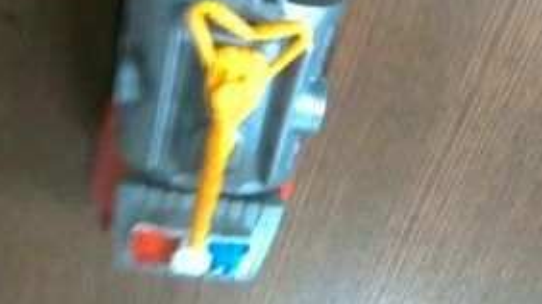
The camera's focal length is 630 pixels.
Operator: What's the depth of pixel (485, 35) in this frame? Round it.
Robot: That's 21 centimeters.
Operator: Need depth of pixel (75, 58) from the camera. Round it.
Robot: Approximately 20 centimeters.
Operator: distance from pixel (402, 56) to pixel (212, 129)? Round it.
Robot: It's about 10 centimeters.
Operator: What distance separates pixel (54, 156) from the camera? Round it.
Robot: About 22 centimeters.
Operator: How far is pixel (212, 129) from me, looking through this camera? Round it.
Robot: Roughly 14 centimeters from the viewpoint.
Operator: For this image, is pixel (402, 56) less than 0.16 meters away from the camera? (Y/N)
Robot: N
